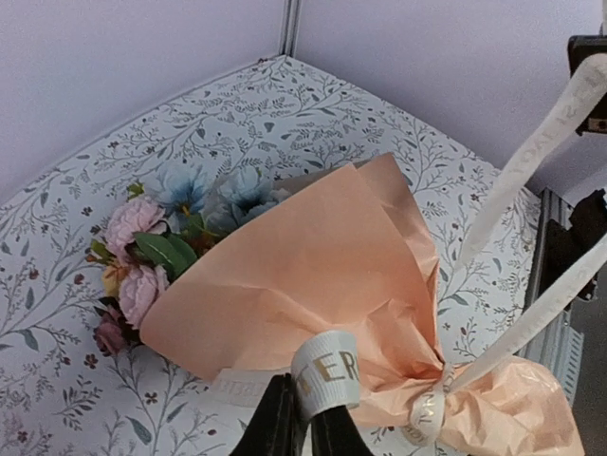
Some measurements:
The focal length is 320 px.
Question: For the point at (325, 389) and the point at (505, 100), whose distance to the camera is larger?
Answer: The point at (505, 100)

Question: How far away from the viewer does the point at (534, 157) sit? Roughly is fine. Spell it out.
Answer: Thirteen centimetres

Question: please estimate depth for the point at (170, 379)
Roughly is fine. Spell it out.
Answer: Twenty-eight centimetres

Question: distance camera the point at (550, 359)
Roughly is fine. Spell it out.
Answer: Thirty-three centimetres

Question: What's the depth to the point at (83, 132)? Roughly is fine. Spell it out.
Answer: Forty-six centimetres

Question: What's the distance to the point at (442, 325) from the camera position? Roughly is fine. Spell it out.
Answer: Thirty-six centimetres

